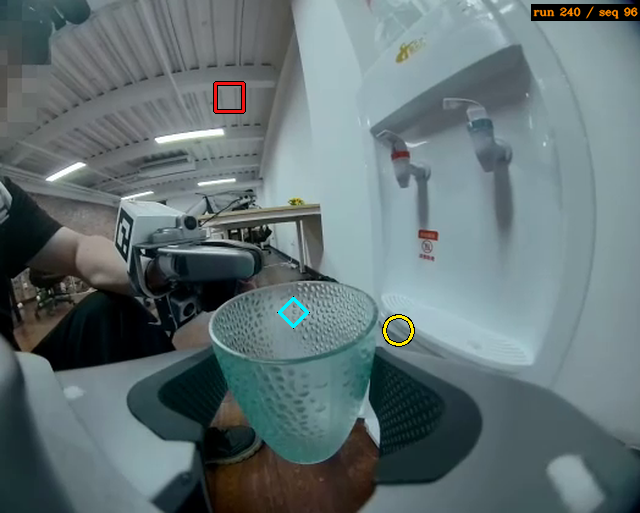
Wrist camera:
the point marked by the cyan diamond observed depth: 0.3 ft
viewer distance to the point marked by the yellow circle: 1.0 ft
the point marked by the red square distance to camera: 7.9 ft
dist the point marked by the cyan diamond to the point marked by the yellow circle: 0.9 ft
